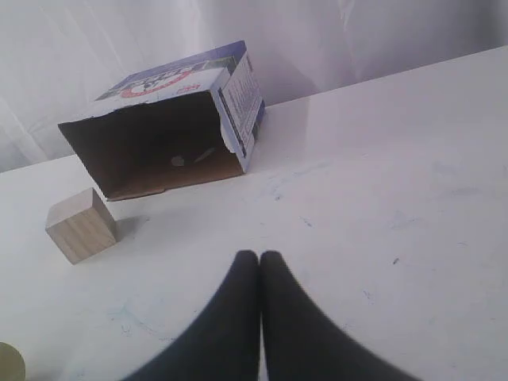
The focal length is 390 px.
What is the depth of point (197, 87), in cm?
50.5
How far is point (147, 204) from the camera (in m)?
0.576
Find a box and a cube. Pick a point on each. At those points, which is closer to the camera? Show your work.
Box: at (163, 132), depth ≈ 74.6 cm
Cube: at (82, 225), depth ≈ 48.9 cm
Compare the depths: 48.9 < 74.6
Answer: cube
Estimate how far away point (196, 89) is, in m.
0.499
